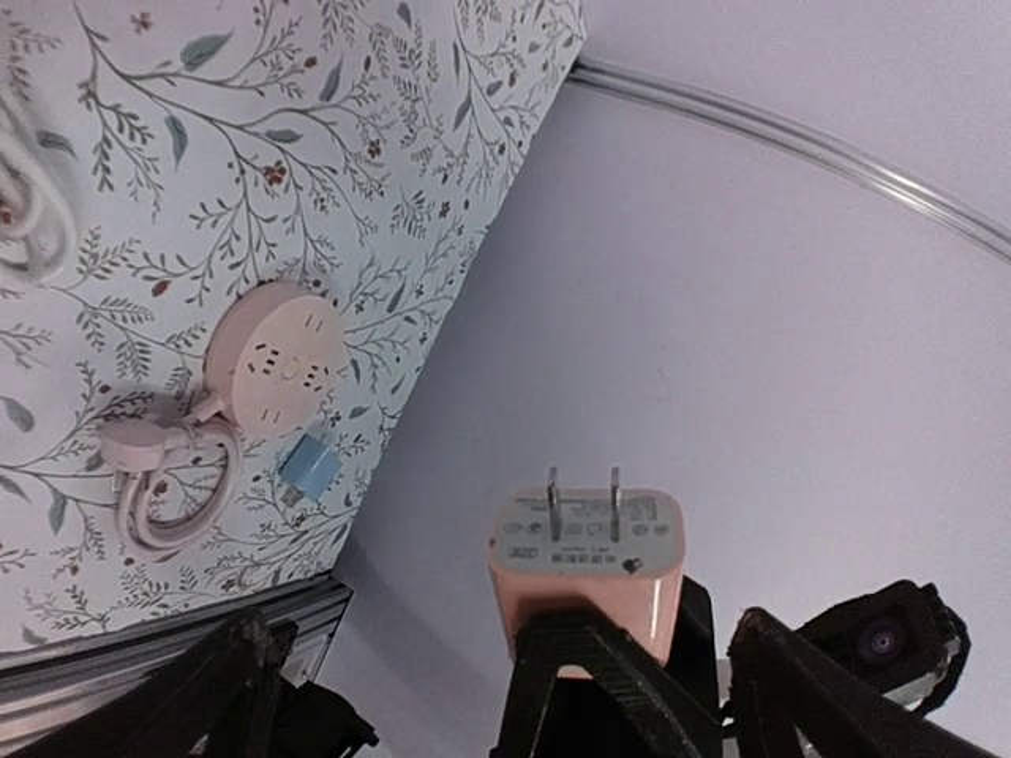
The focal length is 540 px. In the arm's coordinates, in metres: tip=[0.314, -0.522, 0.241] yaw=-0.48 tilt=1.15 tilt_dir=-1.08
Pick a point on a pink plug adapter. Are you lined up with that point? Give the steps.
Pink plug adapter: pixel (580, 548)
Going straight down, the gripper lands at: (4, 273)
Gap right in the image: about 0.025 m
Gap up in the image: about 0.002 m
Image right, in the arm's axes = (cos(yaw), sin(yaw)) = (cos(-0.48), sin(-0.48)) = (0.887, -0.462)
Image up, in the arm's axes = (-sin(yaw), cos(yaw)) = (0.462, 0.887)
Move = gap right * image right + gap up * image up = 0.025 * (0.887, -0.462) + 0.002 * (0.462, 0.887) = (0.023, -0.010) m
Target = tip + move = (0.314, -0.522) + (0.023, -0.010) = (0.337, -0.532) m
Length of the move = sqrt(0.023^2 + (-0.010)^2) = 0.025 m
Lined up (within 0.02 m)? 0.025 >= 0.02, so no
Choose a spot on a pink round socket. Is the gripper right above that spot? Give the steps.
Pink round socket: pixel (275, 354)
Going straight down, the gripper lands at: (4, 273)
Gap right in the image: about 0.086 m
Gap up in the image: about -0.142 m
Image right, in the arm's axes = (cos(yaw), sin(yaw)) = (cos(-0.48), sin(-0.48)) = (0.887, -0.462)
Image up, in the arm's axes = (-sin(yaw), cos(yaw)) = (0.462, 0.887)
Move = gap right * image right + gap up * image up = 0.086 * (0.887, -0.462) + (-0.142) * (0.462, 0.887) = (0.011, -0.166) m
Target = tip + move = (0.314, -0.522) + (0.011, -0.166) = (0.325, -0.688) m
Length of the move = sqrt(0.011^2 + (-0.166)^2) = 0.166 m
Lined up (within 0.02 m)? 0.166 >= 0.02, so no
